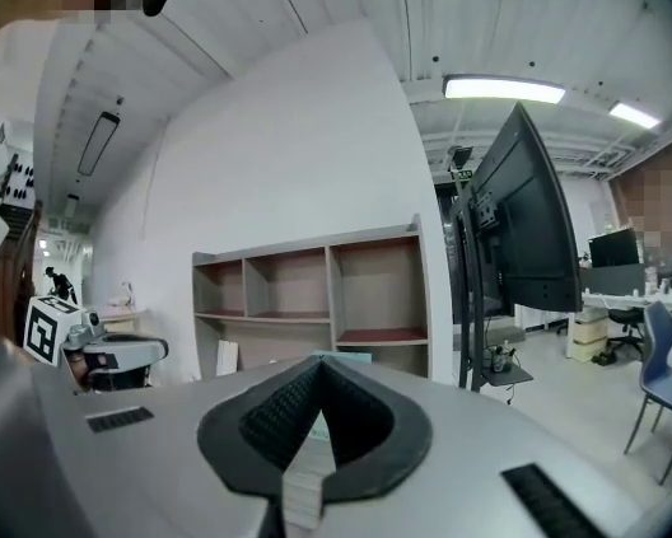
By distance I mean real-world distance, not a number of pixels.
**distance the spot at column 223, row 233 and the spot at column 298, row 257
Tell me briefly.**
Looks like 435 mm.

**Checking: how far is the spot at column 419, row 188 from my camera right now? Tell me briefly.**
About 598 mm.

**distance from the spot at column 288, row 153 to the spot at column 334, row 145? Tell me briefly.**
About 209 mm, straight-line.

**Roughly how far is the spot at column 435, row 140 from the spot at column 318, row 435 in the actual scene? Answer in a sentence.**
My estimate is 2831 mm.

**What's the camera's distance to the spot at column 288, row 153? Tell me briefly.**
Approximately 741 mm.

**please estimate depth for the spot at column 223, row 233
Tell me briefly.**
Close to 822 mm.

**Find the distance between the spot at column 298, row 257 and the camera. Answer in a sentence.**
It's 705 mm away.

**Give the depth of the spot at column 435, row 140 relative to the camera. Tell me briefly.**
Close to 1951 mm.

